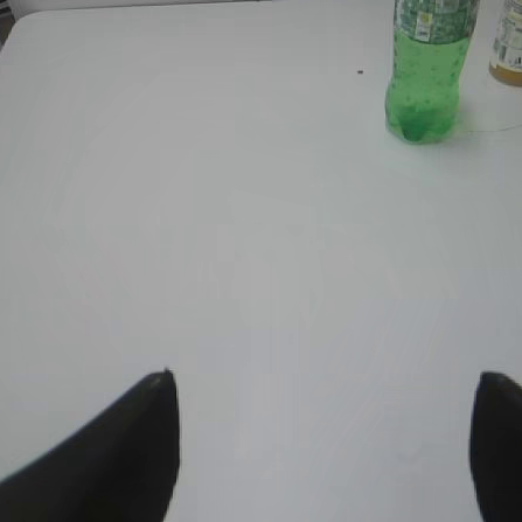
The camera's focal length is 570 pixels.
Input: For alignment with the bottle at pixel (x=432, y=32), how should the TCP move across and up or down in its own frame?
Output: 83 mm to the right, 84 mm up
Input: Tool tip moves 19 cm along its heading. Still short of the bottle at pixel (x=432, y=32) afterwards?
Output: yes
